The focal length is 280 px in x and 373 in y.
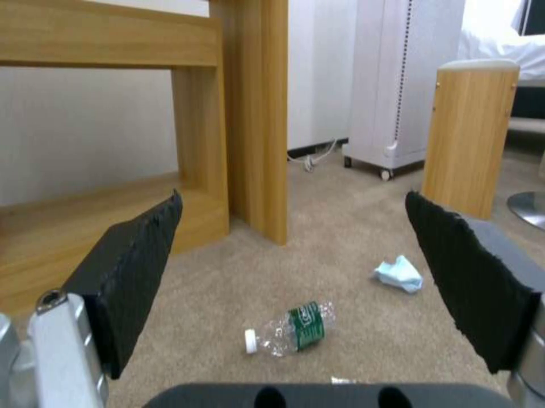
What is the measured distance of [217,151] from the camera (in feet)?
2.362

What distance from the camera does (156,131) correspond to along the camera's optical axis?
1014 mm

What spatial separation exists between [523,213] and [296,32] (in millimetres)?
1051

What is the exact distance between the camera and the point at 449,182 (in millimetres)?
890

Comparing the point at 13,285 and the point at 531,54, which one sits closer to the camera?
the point at 13,285

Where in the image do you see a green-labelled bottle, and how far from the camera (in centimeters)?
(292,331), 42.9 centimeters

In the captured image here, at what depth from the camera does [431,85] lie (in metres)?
1.182

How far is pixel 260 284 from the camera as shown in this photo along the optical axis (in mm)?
566

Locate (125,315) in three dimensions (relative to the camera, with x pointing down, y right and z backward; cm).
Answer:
(2.6, -4.6, -8.6)

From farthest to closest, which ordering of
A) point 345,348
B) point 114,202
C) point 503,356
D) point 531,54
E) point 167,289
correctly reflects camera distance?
point 531,54, point 114,202, point 167,289, point 345,348, point 503,356

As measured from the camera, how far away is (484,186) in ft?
2.736

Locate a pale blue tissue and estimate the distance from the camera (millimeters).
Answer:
(401,273), 541 millimeters

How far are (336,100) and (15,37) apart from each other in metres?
1.405

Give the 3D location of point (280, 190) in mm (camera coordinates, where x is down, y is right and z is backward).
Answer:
(-25, 16, -683)

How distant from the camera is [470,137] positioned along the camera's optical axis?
83.4 cm

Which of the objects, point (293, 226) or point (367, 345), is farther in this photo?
point (293, 226)

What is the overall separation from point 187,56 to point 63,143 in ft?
1.724

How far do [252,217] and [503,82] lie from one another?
0.759m

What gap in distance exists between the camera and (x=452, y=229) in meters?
0.094
